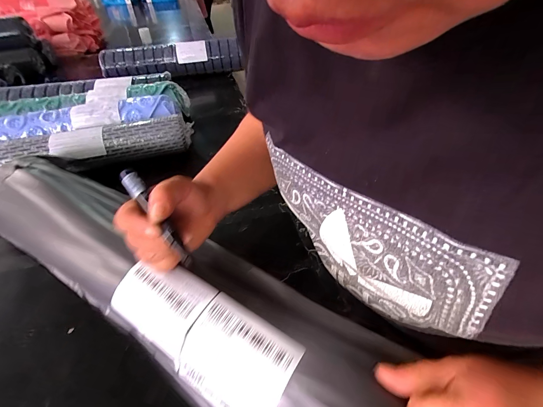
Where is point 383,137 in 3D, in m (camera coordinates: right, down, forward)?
(0.072, -0.043, 0.182)

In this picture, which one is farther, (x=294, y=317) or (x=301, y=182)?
(x=294, y=317)

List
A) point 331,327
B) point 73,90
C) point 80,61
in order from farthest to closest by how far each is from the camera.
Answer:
point 80,61, point 73,90, point 331,327

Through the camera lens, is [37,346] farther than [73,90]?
No

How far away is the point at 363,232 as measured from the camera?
8.42 inches

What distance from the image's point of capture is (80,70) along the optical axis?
129.2cm

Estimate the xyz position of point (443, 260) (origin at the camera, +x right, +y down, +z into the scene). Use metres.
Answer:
(0.104, 0.035, 0.170)

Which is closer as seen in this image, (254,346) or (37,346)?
(254,346)

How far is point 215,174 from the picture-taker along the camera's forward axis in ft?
1.163

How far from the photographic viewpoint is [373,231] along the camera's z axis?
20.6 centimetres

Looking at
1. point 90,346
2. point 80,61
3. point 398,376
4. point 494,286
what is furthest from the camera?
point 80,61

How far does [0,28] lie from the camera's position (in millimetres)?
1036

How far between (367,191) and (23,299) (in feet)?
1.593

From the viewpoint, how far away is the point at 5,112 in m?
0.665

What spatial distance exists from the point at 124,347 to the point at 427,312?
34.0 centimetres

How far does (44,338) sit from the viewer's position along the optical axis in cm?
35.9

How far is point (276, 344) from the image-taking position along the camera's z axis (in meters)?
0.245

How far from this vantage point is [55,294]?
40.2cm

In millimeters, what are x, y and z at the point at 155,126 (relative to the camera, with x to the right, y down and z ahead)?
(-244, -163, 592)

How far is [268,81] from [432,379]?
26.9 centimetres

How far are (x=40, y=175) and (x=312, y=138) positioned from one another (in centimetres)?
48.4

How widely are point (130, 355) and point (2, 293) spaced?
238 millimetres

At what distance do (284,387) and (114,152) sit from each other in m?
0.549
